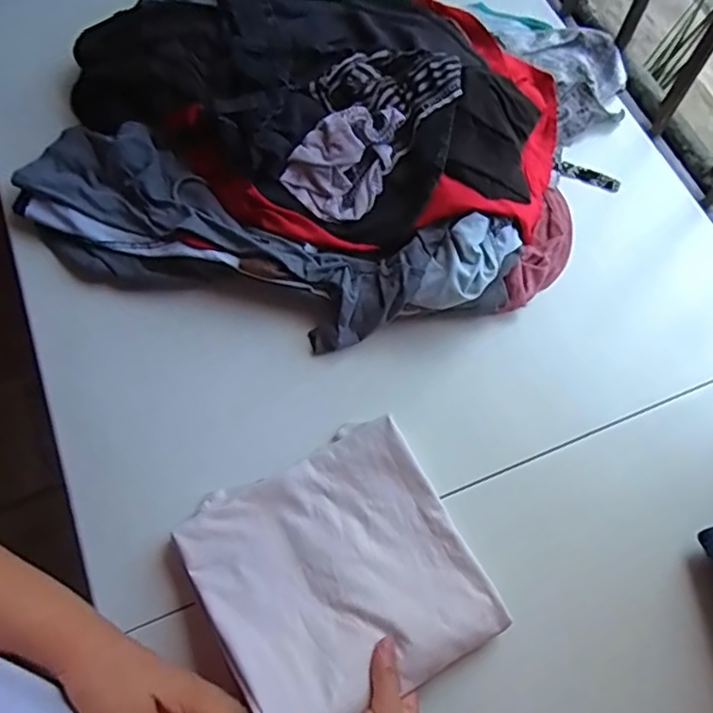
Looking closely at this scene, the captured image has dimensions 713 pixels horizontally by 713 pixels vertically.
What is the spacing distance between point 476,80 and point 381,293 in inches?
9.93

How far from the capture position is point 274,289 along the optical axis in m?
0.608

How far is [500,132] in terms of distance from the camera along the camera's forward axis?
62.9 centimetres

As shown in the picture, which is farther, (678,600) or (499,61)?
(499,61)

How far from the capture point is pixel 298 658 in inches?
17.82

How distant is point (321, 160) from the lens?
630mm

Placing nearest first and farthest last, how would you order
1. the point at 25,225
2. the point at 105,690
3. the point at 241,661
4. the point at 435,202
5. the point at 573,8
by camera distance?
the point at 105,690 < the point at 241,661 < the point at 435,202 < the point at 25,225 < the point at 573,8

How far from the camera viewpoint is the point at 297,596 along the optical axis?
48.6cm

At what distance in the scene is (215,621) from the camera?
469 millimetres

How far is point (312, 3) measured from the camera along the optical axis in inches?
28.73

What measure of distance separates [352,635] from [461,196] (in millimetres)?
416

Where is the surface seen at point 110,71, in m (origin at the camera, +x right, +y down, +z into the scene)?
(-0.273, -0.317, 0.673)

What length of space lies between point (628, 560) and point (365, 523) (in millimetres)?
267

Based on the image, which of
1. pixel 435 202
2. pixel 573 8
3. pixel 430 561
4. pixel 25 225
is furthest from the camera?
pixel 573 8

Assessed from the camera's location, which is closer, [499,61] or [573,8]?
[499,61]

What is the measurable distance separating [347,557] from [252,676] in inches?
4.56

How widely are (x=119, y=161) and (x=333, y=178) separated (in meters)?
0.237

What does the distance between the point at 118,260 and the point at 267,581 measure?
14.61 inches

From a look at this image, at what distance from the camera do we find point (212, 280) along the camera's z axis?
0.612 meters

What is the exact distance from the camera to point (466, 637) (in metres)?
0.478

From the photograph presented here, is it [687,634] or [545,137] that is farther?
[545,137]

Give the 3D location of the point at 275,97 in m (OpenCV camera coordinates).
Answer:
(-0.085, -0.274, 0.635)

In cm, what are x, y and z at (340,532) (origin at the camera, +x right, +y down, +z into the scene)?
(-1.4, 15.6, 52.3)
